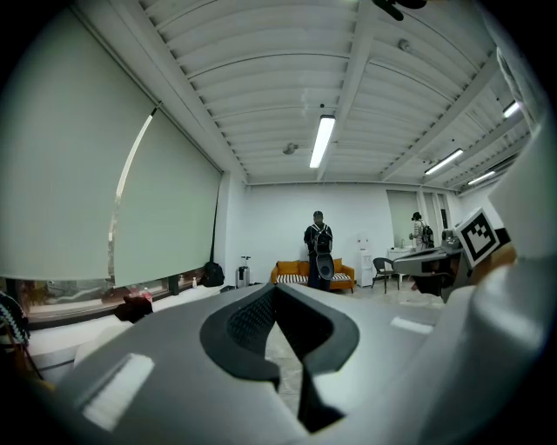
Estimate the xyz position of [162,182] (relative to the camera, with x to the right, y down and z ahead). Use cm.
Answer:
(-125.0, -41.0, 118.1)

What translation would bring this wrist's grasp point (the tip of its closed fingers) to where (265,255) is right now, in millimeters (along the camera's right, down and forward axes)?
(-206, 869, 3102)

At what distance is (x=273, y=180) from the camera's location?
3422mm

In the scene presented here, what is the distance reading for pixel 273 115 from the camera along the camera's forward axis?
5.340 ft

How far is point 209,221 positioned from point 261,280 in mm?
1951

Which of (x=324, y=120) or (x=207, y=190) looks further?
(x=207, y=190)

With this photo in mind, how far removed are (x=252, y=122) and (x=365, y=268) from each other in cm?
377.8

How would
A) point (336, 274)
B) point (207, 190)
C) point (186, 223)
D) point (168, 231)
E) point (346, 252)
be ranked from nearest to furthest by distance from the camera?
point (168, 231) → point (186, 223) → point (207, 190) → point (336, 274) → point (346, 252)

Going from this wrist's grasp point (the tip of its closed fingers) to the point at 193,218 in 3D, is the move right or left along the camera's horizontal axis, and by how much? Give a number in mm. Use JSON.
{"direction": "left", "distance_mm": 1201}

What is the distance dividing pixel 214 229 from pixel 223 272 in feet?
2.728

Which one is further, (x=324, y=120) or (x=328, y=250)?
(x=328, y=250)

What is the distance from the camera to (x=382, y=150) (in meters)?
2.119

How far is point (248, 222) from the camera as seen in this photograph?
341.7 cm

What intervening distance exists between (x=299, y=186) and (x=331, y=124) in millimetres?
2175

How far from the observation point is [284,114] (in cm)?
161.0

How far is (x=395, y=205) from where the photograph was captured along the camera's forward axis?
311.2 cm

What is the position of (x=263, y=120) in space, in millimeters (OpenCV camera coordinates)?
(-159, -1517, 1719)

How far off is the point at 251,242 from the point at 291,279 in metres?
1.386

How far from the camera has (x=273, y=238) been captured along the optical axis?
3281 mm

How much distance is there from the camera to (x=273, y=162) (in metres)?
2.845

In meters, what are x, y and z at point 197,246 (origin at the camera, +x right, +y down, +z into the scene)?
(-1.185, 0.421, 1.840)

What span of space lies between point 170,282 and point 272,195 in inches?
115.55

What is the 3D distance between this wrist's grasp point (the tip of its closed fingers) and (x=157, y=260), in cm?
163.5

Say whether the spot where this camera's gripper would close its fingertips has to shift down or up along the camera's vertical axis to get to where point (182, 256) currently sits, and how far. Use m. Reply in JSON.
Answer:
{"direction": "down", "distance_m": 0.448}

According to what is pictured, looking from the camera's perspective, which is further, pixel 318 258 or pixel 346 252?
pixel 346 252

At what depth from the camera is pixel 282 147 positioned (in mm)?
2349

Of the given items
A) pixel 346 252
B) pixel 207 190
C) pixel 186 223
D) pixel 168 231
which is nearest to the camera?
pixel 168 231
